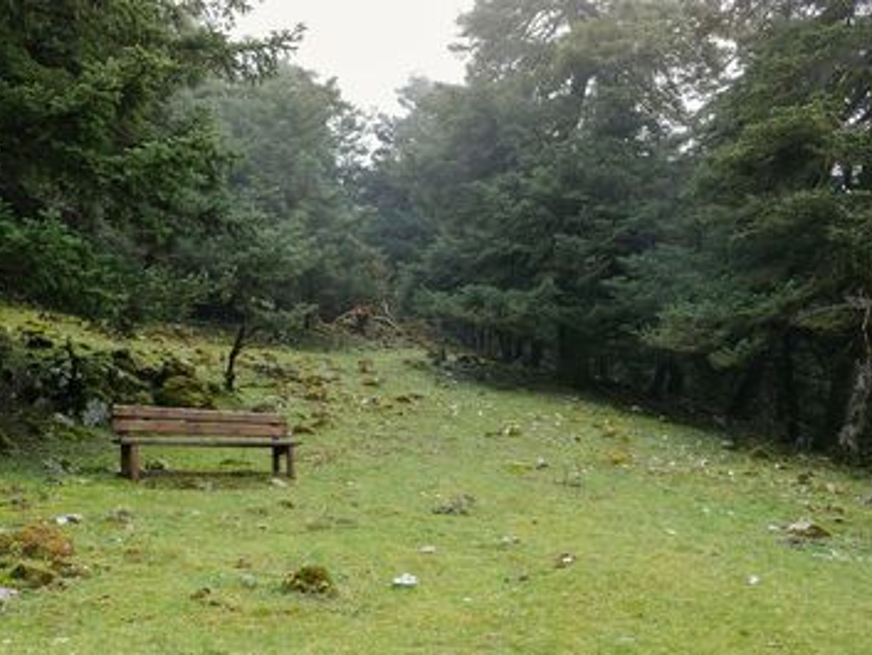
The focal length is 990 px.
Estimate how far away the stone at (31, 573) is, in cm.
743.4
